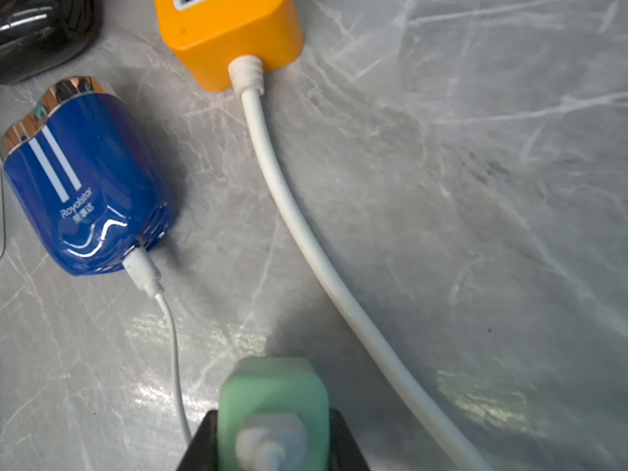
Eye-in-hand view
depth reading for the spot at pixel column 612, row 175: 12.9 cm
the spot at pixel column 44, row 214 to the spot at pixel column 612, row 175 dist: 20.3 cm
depth at the spot at pixel column 18, row 180: 12.4 cm
the spot at pixel column 400, row 349 range from camera: 13.3 cm
the spot at pixel column 18, row 180 to the spot at pixel column 400, row 349 straight line: 15.9 cm
camera range to the spot at pixel column 220, row 334: 14.2 cm
